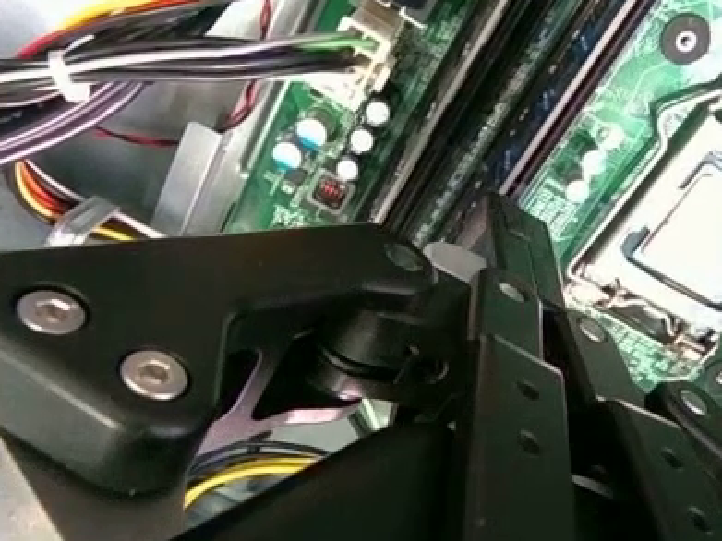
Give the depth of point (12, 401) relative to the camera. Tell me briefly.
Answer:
The z-distance from the camera to point (12, 401) is 7.4 cm.
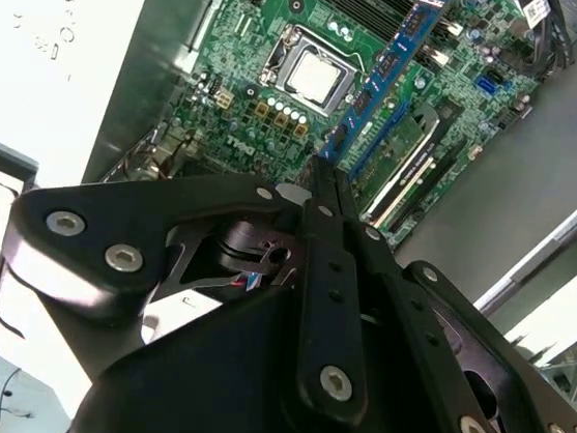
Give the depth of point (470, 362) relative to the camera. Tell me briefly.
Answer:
The z-distance from the camera to point (470, 362) is 10.5 cm.
